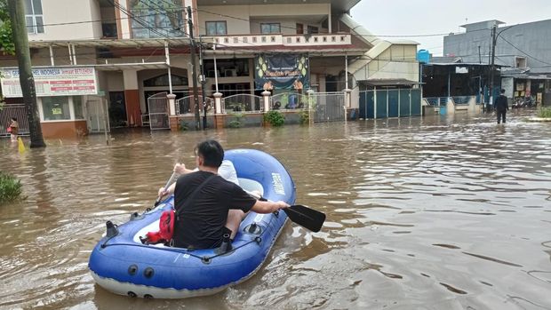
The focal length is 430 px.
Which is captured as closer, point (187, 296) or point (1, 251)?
point (187, 296)

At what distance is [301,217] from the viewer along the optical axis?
4434 mm

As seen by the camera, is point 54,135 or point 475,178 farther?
point 54,135

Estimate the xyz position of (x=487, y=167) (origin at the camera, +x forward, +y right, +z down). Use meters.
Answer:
(8.55, 4.20, 0.25)

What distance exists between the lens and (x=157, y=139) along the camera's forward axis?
18.0m

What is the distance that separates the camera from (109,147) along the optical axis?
15.5m

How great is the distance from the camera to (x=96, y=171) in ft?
33.1

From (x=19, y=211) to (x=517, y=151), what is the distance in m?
10.6

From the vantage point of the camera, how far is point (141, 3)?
23969 millimetres

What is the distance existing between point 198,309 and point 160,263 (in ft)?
1.54

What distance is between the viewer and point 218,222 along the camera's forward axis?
3719 mm

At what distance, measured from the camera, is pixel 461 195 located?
21.0 feet

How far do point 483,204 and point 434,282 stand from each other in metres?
2.67

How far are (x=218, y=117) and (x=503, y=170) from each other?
1726 cm

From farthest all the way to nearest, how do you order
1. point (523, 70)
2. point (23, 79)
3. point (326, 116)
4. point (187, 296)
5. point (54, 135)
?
1. point (523, 70)
2. point (326, 116)
3. point (54, 135)
4. point (23, 79)
5. point (187, 296)

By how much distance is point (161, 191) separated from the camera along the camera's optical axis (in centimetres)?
478

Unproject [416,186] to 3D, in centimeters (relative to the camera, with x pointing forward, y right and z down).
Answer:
(720, 235, 52)

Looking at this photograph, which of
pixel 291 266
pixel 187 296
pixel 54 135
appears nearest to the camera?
pixel 187 296

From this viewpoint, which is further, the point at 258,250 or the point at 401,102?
the point at 401,102

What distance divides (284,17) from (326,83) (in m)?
5.23

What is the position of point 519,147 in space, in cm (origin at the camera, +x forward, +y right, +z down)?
(1134, 642, -21)

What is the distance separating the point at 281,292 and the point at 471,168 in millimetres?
6306

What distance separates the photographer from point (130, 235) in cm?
393
